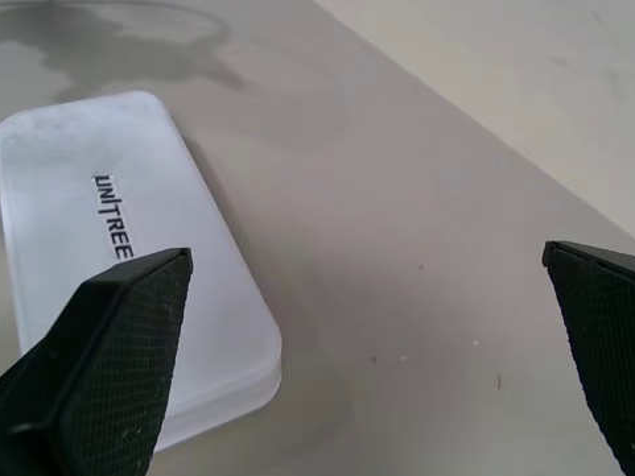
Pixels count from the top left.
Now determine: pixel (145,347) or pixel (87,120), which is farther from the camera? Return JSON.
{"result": "pixel (87,120)"}
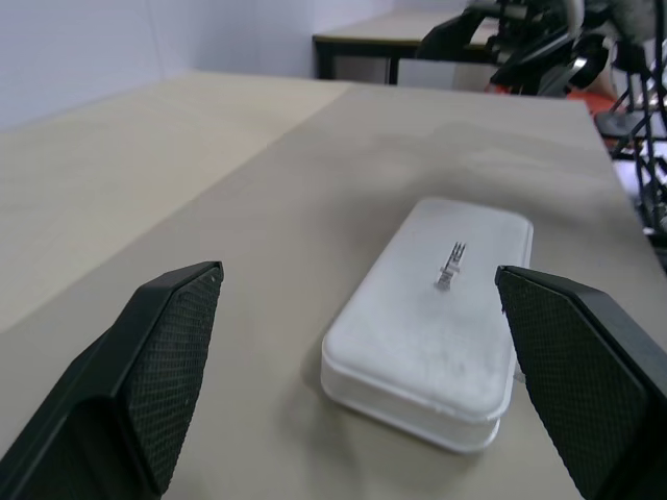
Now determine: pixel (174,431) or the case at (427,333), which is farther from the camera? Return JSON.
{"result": "case at (427,333)"}
